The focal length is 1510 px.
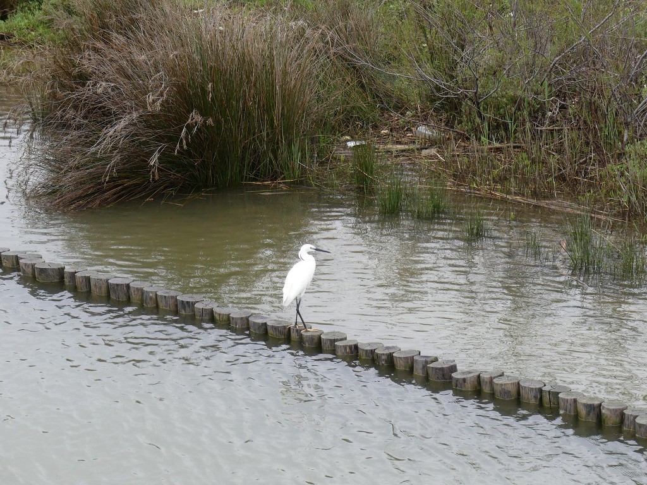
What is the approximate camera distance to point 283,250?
14.1 metres

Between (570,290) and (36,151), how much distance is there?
8.60 metres

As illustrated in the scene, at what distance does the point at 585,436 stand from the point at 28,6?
36004 mm

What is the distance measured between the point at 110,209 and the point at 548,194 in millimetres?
5010

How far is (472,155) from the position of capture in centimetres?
1884

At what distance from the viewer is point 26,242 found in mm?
14336

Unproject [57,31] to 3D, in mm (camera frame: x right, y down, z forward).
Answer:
(-3854, -3066, 21859)

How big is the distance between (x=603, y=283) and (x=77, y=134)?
7.28m

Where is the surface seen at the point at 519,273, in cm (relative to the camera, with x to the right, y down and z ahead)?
(164, 26, 1262)

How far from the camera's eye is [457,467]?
24.1 feet

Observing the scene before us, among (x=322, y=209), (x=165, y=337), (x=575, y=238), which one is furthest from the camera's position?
(x=322, y=209)

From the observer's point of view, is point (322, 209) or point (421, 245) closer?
point (421, 245)

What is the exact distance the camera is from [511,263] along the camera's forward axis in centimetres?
1318

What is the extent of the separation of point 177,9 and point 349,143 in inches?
147

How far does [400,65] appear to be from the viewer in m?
21.9

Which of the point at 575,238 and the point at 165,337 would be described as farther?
the point at 575,238

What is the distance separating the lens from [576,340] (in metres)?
9.90

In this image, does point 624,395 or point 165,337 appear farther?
point 165,337

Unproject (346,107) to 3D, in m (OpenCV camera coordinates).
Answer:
(0.34, -1.99, 22.16)

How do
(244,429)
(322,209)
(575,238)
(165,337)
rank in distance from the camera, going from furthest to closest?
(322,209) > (575,238) > (165,337) > (244,429)

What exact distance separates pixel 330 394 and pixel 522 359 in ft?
4.31

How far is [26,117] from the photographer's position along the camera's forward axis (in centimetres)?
2511

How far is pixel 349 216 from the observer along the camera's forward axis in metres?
16.2
